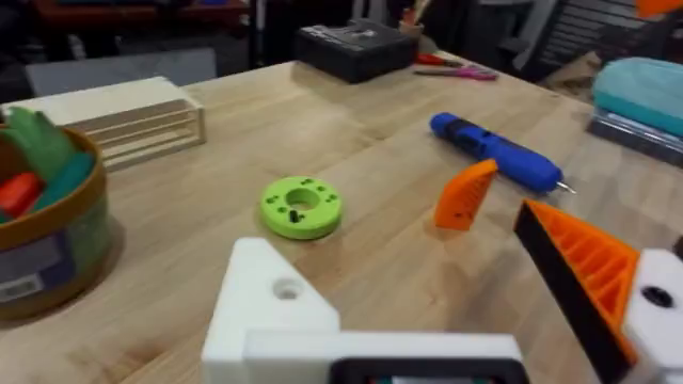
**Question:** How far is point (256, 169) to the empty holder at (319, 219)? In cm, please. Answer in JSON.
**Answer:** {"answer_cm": 13.5}

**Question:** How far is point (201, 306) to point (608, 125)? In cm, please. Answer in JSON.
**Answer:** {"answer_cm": 74.0}

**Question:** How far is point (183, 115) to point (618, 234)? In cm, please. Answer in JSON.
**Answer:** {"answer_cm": 56.6}

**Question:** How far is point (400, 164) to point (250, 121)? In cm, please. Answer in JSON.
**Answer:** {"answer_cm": 23.3}

